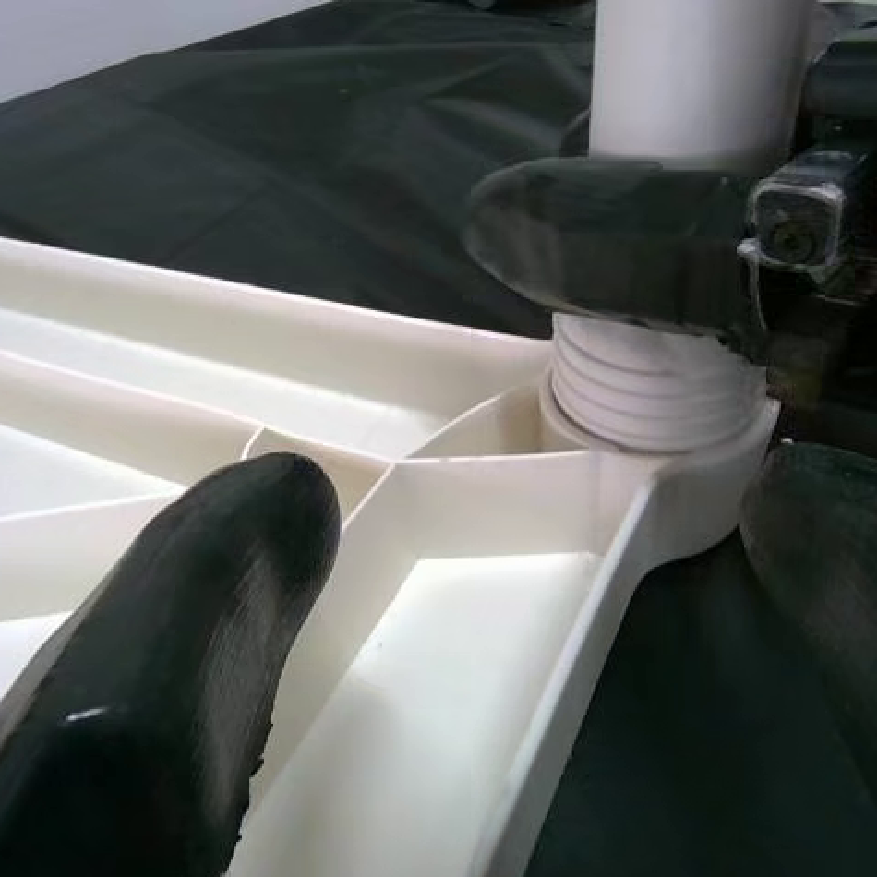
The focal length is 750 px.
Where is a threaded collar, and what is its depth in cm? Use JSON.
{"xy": [647, 396], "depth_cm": 13.8}
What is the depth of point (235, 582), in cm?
7.2
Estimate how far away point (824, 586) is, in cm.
8.2
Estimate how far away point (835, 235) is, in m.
0.091
